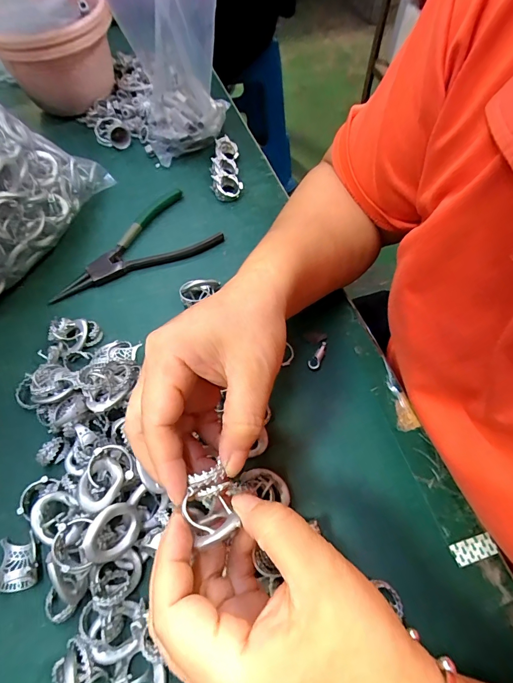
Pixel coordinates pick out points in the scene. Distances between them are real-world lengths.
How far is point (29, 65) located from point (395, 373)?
1.609ft

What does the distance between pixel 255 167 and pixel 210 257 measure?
13.7 centimetres

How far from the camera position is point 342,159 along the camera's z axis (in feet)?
0.931

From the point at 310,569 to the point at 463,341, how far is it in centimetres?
15.4

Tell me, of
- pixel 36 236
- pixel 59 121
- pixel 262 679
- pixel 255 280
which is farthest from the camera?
pixel 59 121

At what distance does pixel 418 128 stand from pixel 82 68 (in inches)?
15.86

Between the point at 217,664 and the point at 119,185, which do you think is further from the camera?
the point at 119,185

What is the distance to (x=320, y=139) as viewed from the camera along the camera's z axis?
1426mm

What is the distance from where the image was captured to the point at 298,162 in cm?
139.5

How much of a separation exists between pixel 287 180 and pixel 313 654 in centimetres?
138.8

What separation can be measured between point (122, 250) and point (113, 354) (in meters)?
0.124

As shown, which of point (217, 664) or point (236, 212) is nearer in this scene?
point (217, 664)

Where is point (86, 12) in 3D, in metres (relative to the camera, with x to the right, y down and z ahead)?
(-0.174, -0.338, 0.372)

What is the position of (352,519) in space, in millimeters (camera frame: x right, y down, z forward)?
(65, 121, 246)

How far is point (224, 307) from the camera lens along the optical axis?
191 mm

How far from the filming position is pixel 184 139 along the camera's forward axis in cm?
40.2

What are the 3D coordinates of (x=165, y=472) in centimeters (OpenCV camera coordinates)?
(-4.4, 6.3, 17.4)

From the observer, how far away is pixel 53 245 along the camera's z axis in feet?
1.160

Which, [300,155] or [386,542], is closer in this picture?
[386,542]

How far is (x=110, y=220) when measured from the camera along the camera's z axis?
1.272 ft

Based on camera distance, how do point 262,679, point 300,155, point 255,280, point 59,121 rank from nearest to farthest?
1. point 262,679
2. point 255,280
3. point 59,121
4. point 300,155

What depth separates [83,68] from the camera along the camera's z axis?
1.356 feet

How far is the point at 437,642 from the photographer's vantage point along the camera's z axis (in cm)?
21.7
